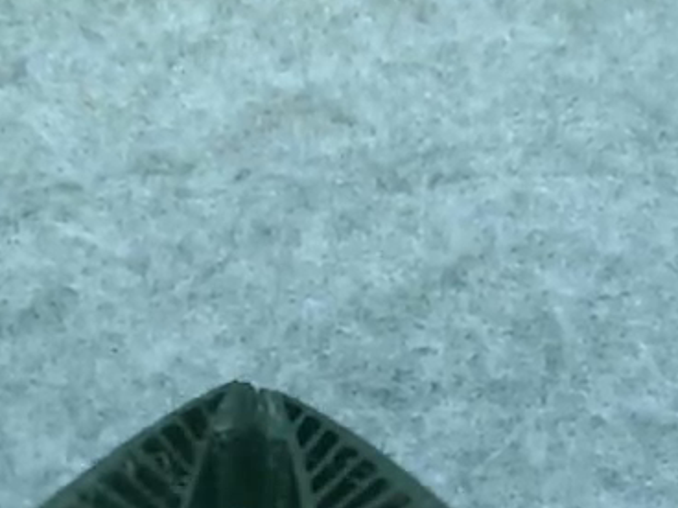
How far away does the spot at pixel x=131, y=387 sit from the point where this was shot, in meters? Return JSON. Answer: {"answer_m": 0.154}
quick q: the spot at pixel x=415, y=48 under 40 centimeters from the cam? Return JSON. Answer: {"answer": true}
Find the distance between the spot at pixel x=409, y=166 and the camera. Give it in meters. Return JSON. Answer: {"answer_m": 0.170}
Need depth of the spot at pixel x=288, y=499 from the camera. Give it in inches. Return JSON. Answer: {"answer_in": 4.3}
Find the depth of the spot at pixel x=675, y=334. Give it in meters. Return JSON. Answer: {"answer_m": 0.162}
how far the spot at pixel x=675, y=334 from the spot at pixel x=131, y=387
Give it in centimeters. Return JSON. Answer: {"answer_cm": 10.4}
